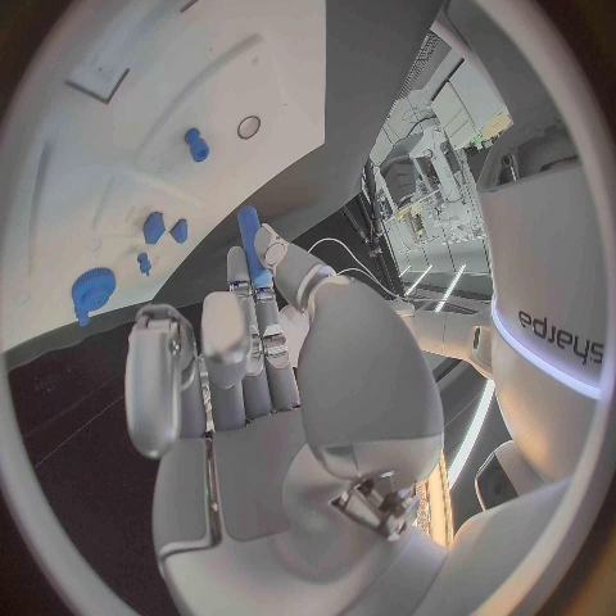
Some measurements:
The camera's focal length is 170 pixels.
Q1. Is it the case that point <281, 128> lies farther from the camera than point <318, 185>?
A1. no

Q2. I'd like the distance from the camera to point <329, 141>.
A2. ~21.1 cm

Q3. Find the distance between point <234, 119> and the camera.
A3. ~10.5 cm

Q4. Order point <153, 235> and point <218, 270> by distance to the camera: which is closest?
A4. point <153, 235>

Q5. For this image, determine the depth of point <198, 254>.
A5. ~28.2 cm

